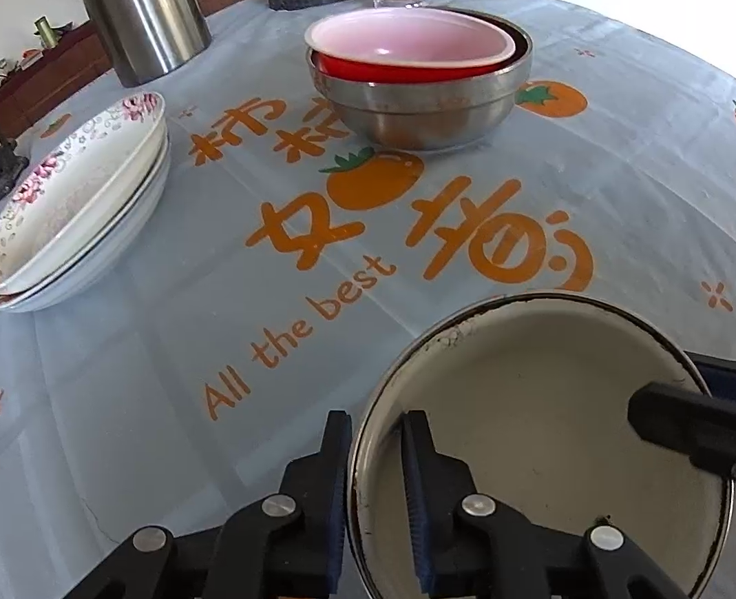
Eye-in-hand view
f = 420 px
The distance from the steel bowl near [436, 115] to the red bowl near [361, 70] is 42 millimeters.
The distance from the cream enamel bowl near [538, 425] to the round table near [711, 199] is 196 millimeters.
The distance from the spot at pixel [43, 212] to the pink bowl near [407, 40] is 297 millimeters.
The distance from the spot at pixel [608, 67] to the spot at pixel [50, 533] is 498 millimeters.
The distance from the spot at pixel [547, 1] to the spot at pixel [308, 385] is 527 millimeters.
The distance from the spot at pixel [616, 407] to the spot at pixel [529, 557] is 71 millimeters.
